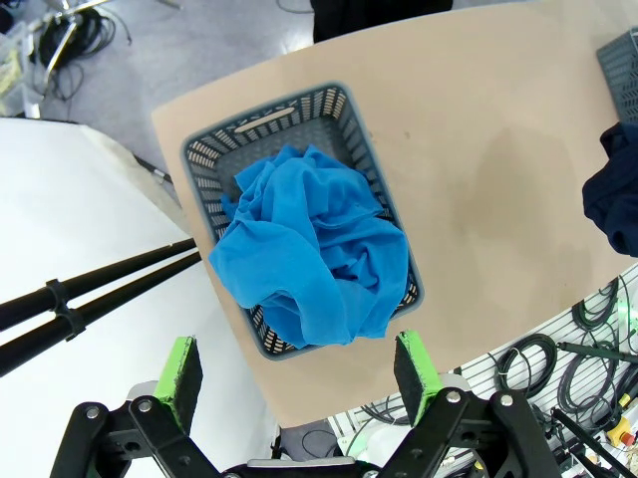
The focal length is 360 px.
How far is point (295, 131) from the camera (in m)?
0.529
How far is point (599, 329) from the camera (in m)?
0.742
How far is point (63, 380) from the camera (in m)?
0.456
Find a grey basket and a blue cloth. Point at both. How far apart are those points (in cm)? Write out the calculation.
Grey basket: pixel (320, 117), depth ≈ 52.5 cm
Blue cloth: pixel (306, 251), depth ≈ 31.1 cm
Gap across the image ≈ 19.7 cm
Depth gap = 52.5 − 31.1 = 21.4 cm
Distance = √(gap across the image² + depth gap²) = √(19.7² + 21.4²) = 29.1 cm
